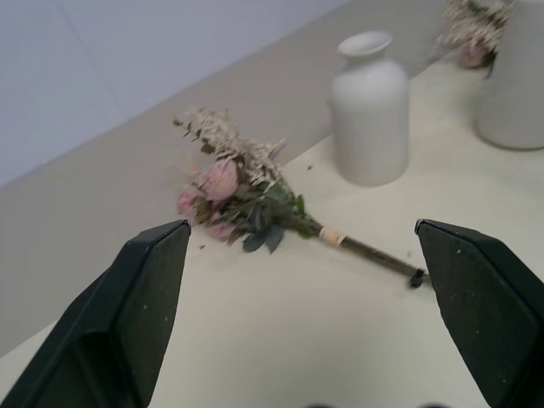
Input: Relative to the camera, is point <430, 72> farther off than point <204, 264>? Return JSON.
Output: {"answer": true}
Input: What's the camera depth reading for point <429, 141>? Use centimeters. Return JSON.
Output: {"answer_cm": 39.9}
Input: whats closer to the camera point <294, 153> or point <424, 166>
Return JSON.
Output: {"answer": "point <424, 166>"}
